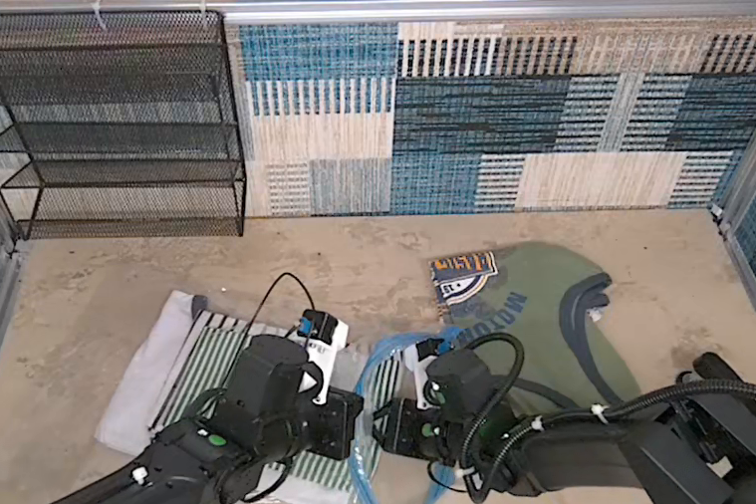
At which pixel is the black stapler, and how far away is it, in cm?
(708, 371), 98.4 cm
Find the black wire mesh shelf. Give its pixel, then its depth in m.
(79, 118), 1.116 m
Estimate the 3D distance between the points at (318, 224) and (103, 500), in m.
0.763
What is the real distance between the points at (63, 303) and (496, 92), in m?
0.715
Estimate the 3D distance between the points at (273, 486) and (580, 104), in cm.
72.5
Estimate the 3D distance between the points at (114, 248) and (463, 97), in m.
0.591
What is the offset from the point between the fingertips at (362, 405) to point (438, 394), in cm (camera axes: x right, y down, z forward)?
8.0, -2.1, -6.2
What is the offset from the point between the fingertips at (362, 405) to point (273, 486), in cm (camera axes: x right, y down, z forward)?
-9.4, 7.0, -8.7
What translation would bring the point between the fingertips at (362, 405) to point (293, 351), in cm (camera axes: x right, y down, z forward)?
-6.8, -7.5, -16.3
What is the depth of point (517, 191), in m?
1.238
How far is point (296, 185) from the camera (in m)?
1.216
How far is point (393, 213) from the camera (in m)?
1.256
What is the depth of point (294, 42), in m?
1.026
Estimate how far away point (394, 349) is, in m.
0.894
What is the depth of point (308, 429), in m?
0.746
